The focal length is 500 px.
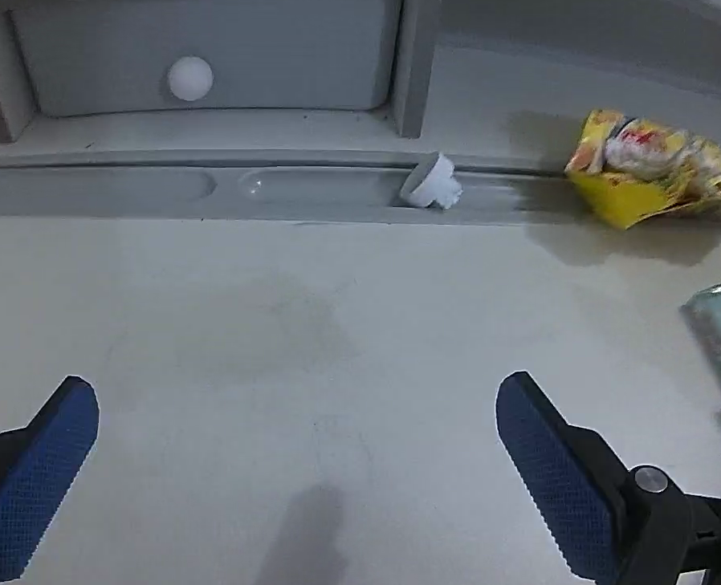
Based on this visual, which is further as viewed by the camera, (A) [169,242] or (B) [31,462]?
(A) [169,242]

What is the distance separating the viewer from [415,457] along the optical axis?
0.543 ft

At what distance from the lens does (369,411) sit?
0.17 meters

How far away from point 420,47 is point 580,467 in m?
0.22

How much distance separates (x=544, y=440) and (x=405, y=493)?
7.8 centimetres

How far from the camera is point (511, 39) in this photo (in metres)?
0.37

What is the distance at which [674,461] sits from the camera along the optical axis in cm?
16.9

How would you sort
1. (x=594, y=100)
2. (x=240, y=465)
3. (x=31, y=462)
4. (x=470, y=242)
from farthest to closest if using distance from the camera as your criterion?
(x=594, y=100) > (x=470, y=242) > (x=240, y=465) > (x=31, y=462)

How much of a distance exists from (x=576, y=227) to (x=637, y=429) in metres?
0.12

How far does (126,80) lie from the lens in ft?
0.81

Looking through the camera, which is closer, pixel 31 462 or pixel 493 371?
pixel 31 462

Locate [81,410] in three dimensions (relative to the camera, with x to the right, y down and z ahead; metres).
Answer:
(-0.060, 0.027, 0.093)

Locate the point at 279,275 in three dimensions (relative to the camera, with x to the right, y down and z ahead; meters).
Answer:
(-0.035, -0.007, 0.208)

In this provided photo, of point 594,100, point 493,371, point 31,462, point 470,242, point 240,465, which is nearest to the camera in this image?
point 31,462

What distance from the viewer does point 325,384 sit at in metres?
0.18

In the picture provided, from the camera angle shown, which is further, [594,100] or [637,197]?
[594,100]

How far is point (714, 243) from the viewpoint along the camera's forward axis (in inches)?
10.07

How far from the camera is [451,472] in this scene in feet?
0.54

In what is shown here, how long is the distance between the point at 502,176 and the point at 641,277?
0.10 meters

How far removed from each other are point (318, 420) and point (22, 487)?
11.3 centimetres

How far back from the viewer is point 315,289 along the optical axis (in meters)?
0.21

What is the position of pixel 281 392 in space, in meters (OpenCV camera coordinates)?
(-0.028, 0.037, 0.175)

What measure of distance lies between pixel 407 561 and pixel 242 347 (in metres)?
0.10
